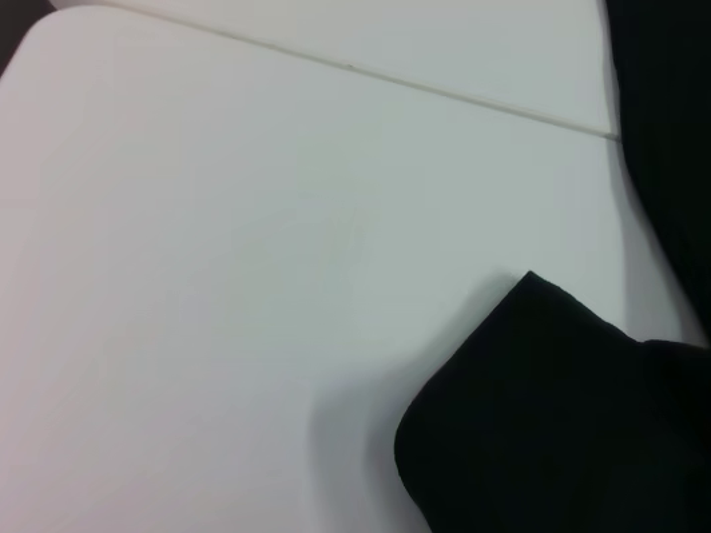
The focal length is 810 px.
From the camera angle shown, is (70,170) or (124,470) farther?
(70,170)

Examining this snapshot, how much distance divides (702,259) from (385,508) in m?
0.170

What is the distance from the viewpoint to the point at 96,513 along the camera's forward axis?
0.212m

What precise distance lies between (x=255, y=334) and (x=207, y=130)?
8.8cm

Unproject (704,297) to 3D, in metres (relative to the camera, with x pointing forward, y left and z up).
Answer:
(0.308, -0.132, -0.012)

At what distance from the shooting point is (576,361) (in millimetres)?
269

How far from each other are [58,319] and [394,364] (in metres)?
0.103

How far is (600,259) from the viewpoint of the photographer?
30.9cm

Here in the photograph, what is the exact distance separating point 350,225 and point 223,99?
72 millimetres

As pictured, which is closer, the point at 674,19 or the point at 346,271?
the point at 346,271

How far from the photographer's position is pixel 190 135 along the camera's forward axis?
0.978ft

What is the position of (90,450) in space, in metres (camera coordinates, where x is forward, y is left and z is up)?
(0.222, 0.071, -0.050)

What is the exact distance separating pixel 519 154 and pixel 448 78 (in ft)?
0.151

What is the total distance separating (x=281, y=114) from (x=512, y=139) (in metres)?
0.097

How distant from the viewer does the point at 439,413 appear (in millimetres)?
244

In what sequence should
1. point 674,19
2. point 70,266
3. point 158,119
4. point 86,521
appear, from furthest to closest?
point 674,19
point 158,119
point 70,266
point 86,521

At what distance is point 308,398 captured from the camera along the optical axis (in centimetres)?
24.6

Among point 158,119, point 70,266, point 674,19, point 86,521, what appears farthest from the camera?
point 674,19

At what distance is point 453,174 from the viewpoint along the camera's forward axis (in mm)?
320

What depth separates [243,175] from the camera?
0.962 ft

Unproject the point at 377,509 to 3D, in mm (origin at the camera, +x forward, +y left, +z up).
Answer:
(230, -6, -69)

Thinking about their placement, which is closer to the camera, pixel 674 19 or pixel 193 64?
pixel 193 64

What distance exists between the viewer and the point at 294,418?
24.1 cm
